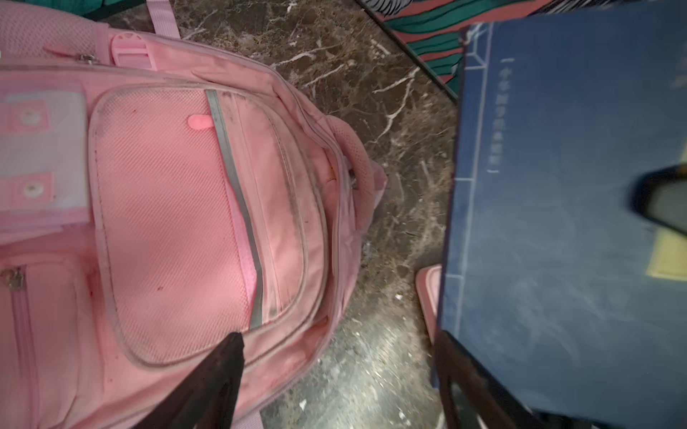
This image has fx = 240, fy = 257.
Query: What about the strap @ (163, 23), within 20 centimeters of the jaw tips? Reply YES or NO.
Result: NO
Query: how far is the bag @ (187, 216) in front of gripper along the direction its pointing
Result: 12.1 centimeters ahead.
Query: Where's the bag @ (187, 216) relative to the claw, left or right?
Result: My answer: left.
Query: What two moves in the plane at right angles to the fingers would put the TCP in line with the blue book @ (564, 297)?
Result: It needs 11.0 centimeters right and 0.0 centimeters up.
Query: Can you tell how far the blue book @ (564, 297) is from the camera?
Result: Close to 11.5 centimeters.
